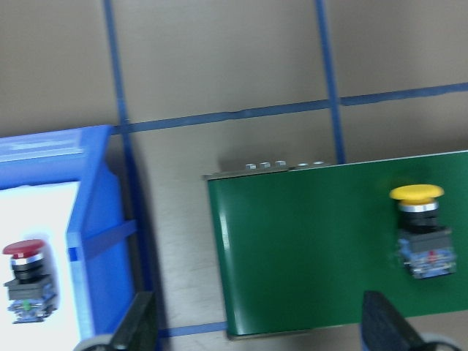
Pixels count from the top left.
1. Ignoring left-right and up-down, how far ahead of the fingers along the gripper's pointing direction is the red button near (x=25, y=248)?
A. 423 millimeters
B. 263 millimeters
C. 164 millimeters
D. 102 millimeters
C
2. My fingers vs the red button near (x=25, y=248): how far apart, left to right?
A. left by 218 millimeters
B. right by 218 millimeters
A
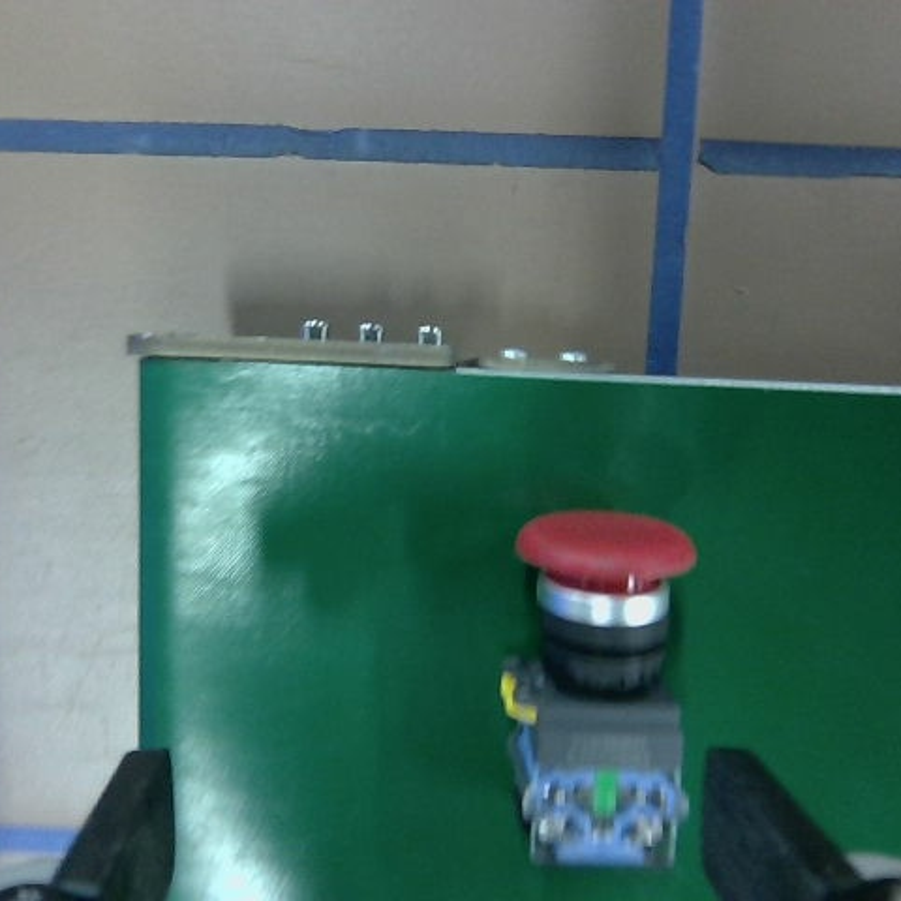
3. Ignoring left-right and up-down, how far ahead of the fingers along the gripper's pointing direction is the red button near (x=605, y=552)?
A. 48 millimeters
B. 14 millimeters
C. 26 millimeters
A
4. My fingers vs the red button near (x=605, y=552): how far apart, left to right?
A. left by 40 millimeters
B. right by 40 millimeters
B
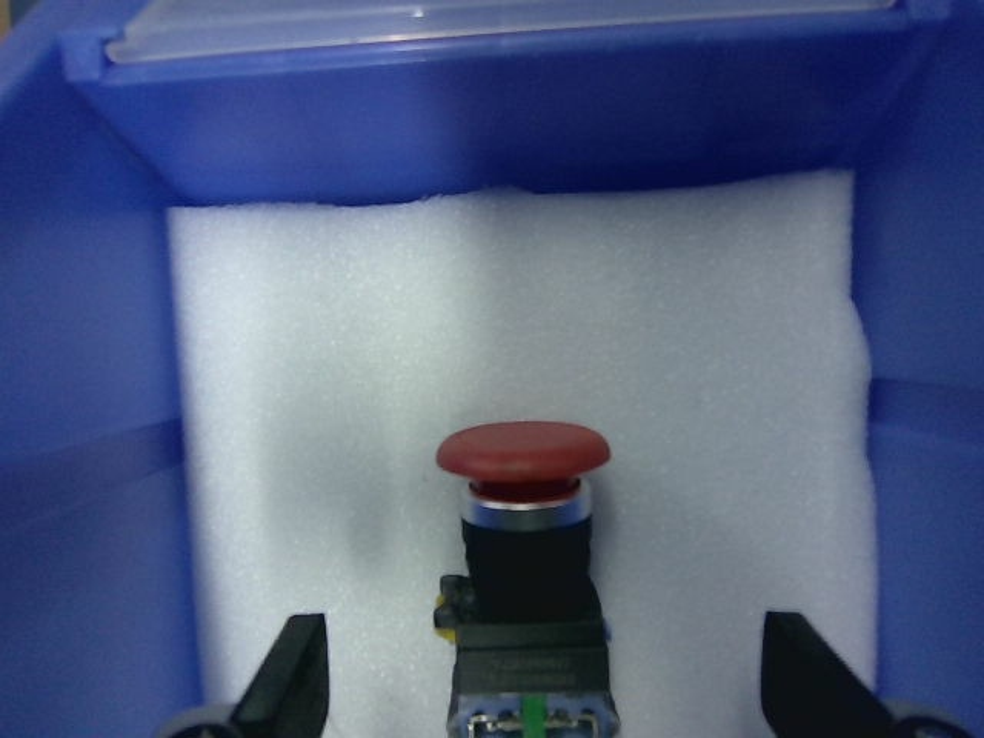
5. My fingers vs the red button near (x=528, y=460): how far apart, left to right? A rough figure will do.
Left by 6 millimeters
